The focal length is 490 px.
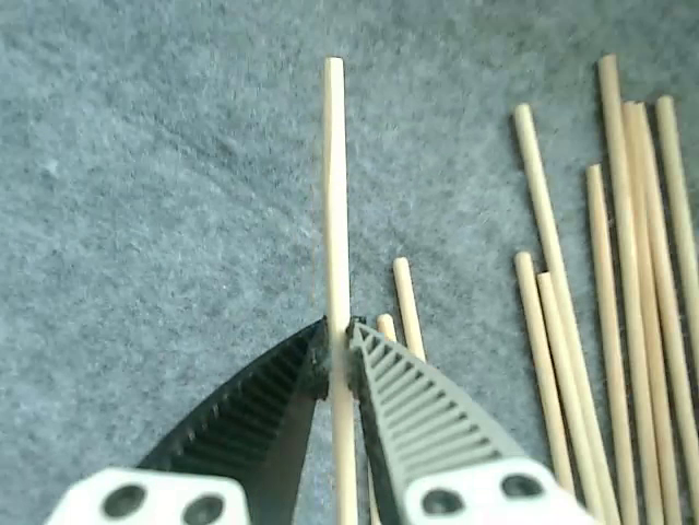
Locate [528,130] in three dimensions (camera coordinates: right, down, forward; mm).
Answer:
(66, -49, 183)

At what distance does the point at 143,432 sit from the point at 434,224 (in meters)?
0.125

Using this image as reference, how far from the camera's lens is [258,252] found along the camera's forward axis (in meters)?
0.175

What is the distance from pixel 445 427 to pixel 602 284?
12.8 cm

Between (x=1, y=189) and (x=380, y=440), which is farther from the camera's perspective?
(x=1, y=189)

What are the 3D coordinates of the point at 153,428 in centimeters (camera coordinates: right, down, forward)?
(-6.7, 5.7, 17.0)

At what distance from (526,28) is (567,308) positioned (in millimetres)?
106

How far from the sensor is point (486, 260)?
0.606 feet

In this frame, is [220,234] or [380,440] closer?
[380,440]

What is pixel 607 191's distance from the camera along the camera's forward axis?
19.0 cm

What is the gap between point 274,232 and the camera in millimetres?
176

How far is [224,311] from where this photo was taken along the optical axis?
174 millimetres

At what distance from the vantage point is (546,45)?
18.7cm

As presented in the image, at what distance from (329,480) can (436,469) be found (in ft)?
0.359

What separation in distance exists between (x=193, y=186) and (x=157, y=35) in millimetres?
53

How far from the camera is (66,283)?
0.169 m

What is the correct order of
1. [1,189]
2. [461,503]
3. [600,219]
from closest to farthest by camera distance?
[461,503], [1,189], [600,219]

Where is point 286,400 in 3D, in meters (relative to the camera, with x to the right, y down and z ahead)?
(-0.012, 0.027, 0.097)

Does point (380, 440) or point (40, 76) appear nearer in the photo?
point (380, 440)

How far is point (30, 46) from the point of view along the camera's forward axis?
0.167m

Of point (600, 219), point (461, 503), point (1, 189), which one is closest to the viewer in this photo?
point (461, 503)

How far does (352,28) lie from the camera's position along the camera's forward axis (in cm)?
17.9

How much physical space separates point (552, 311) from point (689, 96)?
0.102 metres
